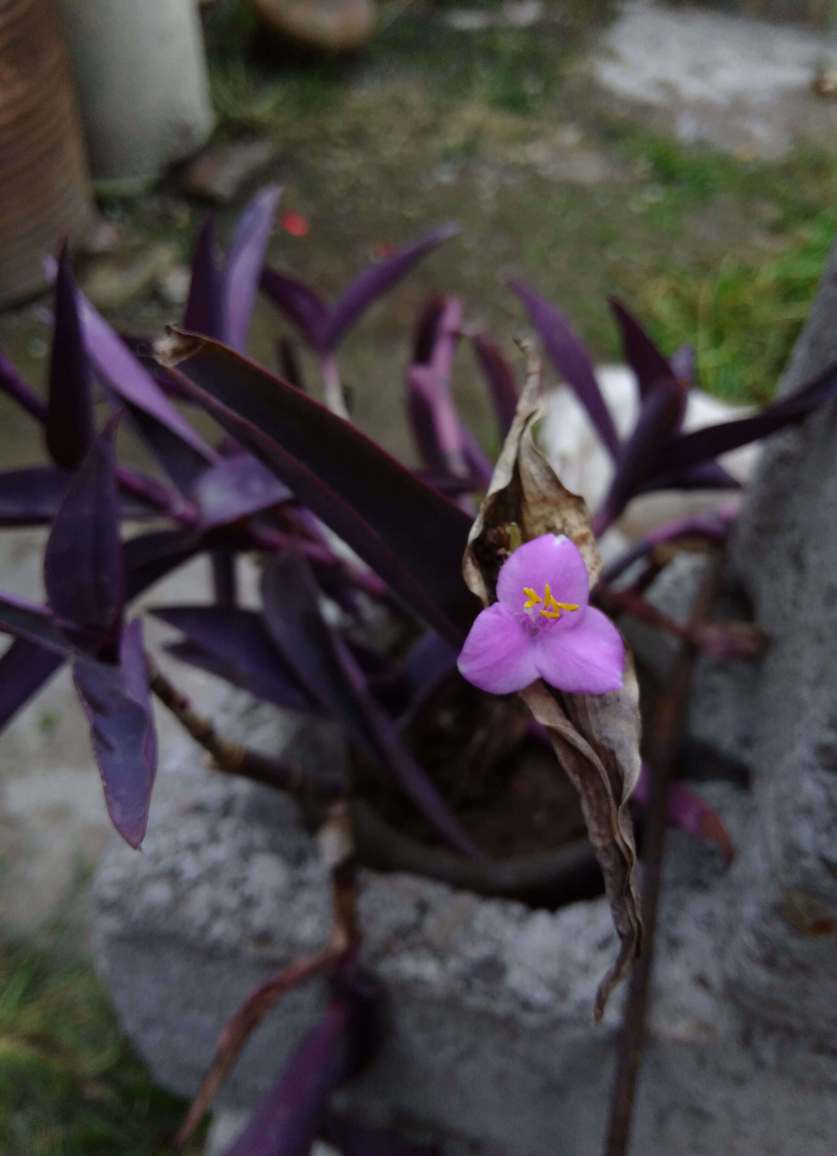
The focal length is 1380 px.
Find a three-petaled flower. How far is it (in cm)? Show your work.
Pixel: (544, 627)
Endpoints: (542, 534), (545, 681)
Apparent size = sqrt((545 - 542)^2 + (681 - 534)^2) = 147 px
True size: about 2.1 cm
Depth = focal length * true size / apparent size = 1380 * 2.1 / 147 = 19.7 cm
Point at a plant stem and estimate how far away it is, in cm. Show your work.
Pixel: (238, 753)
Endpoints: (148, 683), (331, 799)
Apparent size = sqrt((331 - 148)^2 + (799 - 683)^2) = 217 px
True size: about 4.7 cm
Depth = focal length * true size / apparent size = 1380 * 4.7 / 217 = 29.9 cm
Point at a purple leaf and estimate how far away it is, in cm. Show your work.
Pixel: (343, 483)
Endpoints: (184, 335), (475, 606)
Apparent size = sqrt((475 - 184)^2 + (606 - 335)^2) = 398 px
True size: about 6.8 cm
Depth = focal length * true size / apparent size = 1380 * 6.8 / 398 = 23.6 cm
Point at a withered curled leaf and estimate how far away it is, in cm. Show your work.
Pixel: (569, 716)
Endpoints: (532, 360), (624, 975)
Apparent size = sqrt((624 - 532)^2 + (975 - 360)^2) = 622 px
True size: about 9.2 cm
Depth = focal length * true size / apparent size = 1380 * 9.2 / 622 = 20.4 cm
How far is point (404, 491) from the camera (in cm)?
24.0
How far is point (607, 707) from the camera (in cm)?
20.3
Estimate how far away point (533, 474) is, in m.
0.212
